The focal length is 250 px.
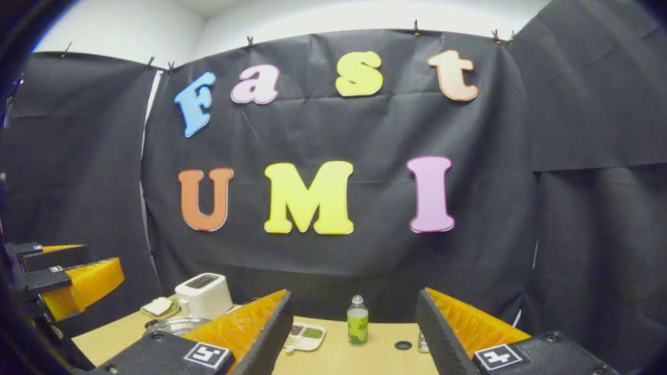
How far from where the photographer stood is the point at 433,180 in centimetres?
85.7

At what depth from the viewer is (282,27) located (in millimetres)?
1132

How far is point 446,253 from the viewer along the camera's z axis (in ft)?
2.688

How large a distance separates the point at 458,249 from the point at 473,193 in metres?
0.246

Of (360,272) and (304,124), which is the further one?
(304,124)

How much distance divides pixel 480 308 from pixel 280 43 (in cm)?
167.4

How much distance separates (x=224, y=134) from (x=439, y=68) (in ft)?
3.349

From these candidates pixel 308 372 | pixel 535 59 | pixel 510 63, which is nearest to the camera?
pixel 308 372

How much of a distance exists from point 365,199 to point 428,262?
0.363m

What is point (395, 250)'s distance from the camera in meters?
0.859

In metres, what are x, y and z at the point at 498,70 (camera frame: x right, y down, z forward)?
(0.723, -0.616, 0.813)

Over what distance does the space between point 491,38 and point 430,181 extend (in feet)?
3.118

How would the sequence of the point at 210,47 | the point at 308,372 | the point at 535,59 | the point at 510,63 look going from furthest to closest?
the point at 210,47
the point at 510,63
the point at 535,59
the point at 308,372

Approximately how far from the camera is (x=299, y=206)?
951mm

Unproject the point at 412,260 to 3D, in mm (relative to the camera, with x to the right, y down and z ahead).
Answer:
(291, 309, 844)

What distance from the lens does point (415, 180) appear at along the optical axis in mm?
877

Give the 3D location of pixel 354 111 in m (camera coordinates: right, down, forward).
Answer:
(0.079, -0.352, 0.965)

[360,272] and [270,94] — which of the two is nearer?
[360,272]

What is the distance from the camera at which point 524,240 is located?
73.5cm

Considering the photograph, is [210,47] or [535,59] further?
[210,47]

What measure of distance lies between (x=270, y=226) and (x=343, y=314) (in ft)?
1.637

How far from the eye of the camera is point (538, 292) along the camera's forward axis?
0.618 m

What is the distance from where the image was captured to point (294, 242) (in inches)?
36.62
